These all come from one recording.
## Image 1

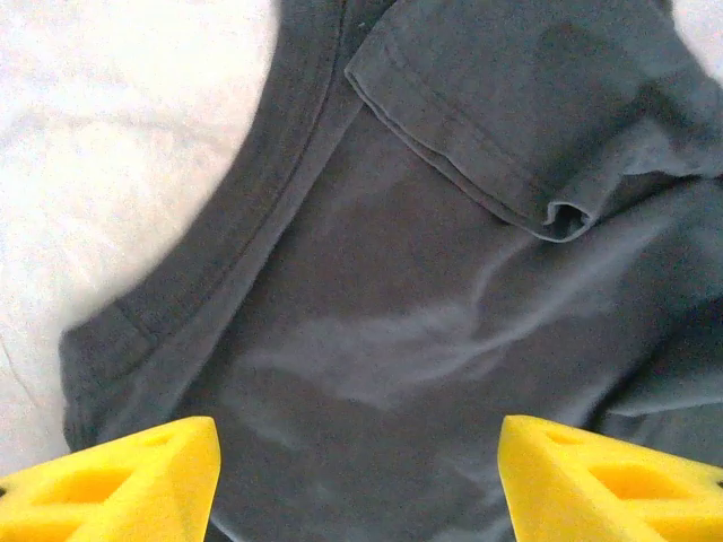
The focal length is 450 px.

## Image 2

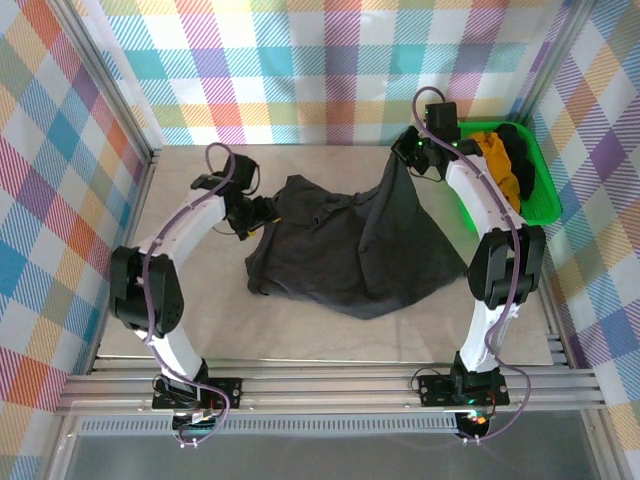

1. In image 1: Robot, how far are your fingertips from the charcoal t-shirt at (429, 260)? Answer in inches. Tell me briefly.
Around 6in, I'd say.
